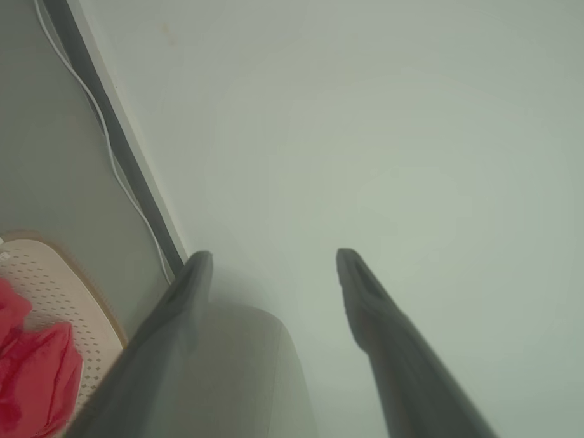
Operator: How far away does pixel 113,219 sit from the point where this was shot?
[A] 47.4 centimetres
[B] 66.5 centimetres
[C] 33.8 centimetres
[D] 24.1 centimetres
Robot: [B]
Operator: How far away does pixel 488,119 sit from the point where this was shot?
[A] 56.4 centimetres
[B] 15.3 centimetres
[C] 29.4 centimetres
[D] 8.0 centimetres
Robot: [A]
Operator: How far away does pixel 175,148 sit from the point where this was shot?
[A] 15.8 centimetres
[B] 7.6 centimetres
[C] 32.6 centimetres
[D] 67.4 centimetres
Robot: [D]
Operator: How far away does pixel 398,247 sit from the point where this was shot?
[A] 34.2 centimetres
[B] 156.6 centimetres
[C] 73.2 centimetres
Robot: [C]
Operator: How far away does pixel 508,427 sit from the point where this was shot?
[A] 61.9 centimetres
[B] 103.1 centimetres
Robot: [B]
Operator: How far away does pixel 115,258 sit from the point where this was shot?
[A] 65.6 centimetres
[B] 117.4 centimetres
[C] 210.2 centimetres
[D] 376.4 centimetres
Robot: [A]
